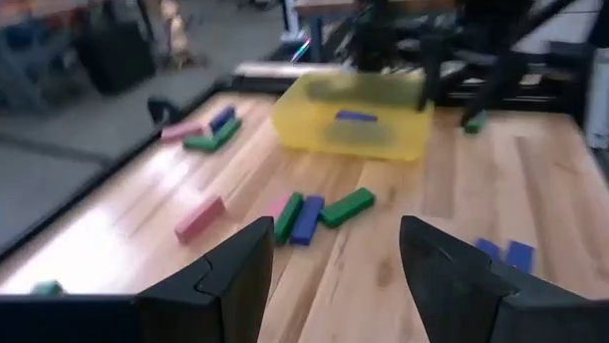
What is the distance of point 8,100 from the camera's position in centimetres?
322.5

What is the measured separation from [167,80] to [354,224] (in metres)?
3.604

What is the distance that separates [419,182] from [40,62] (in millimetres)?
3851

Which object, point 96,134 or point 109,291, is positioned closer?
point 109,291

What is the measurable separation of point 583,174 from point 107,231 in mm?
667

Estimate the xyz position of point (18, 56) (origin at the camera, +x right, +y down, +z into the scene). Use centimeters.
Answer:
(-255.7, -102.9, 293.5)

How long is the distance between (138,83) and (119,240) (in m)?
3.521

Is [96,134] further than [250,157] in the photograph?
Yes

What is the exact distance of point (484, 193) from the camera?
0.427m

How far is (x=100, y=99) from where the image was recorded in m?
3.283

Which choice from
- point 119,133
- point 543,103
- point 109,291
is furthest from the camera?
point 119,133

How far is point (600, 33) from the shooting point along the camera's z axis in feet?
1.541

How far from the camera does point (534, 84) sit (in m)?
0.619

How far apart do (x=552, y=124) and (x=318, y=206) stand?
1.447ft

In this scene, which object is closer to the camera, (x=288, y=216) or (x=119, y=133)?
(x=288, y=216)

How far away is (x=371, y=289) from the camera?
33.5cm

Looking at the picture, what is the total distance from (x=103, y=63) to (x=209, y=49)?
142.1cm

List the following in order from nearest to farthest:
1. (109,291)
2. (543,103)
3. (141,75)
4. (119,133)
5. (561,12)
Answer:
(109,291) < (561,12) < (543,103) < (119,133) < (141,75)

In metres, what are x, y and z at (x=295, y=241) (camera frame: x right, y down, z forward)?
(-0.011, 0.085, 0.391)

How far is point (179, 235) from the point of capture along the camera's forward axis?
408 mm

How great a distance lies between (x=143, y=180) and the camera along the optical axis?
0.541 metres

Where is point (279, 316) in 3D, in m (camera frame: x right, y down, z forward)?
(-0.025, 0.146, 0.323)

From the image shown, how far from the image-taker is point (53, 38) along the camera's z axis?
315.4 centimetres
